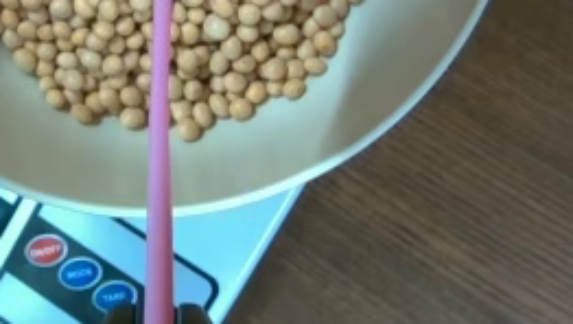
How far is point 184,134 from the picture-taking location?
207 mm

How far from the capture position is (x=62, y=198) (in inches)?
6.24

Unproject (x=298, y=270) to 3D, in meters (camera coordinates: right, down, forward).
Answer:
(0.003, 0.038, 0.261)

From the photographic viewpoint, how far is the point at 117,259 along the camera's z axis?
0.782 ft

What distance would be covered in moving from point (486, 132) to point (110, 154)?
0.447 feet

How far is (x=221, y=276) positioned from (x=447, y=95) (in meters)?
0.101

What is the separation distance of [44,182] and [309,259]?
0.394ft

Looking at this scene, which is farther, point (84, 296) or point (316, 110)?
point (84, 296)

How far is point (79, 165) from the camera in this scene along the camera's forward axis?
0.182 m

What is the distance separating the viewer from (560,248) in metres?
0.265

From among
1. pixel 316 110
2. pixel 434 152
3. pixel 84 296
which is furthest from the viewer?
pixel 434 152

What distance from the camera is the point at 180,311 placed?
9.0 centimetres

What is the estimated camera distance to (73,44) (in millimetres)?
207

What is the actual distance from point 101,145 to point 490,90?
0.459ft

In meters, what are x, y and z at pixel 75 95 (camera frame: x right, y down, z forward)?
(-0.064, -0.020, 0.208)

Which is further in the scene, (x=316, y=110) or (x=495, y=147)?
(x=495, y=147)

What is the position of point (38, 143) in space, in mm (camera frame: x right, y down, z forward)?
(-67, -5, 186)

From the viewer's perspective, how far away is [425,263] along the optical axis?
0.864 ft

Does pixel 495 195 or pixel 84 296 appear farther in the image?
pixel 495 195

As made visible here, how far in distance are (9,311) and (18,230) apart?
29mm

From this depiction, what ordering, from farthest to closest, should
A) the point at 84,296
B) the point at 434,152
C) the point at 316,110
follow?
the point at 434,152
the point at 84,296
the point at 316,110

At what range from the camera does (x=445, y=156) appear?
26.3 cm

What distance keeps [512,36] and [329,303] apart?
114 millimetres
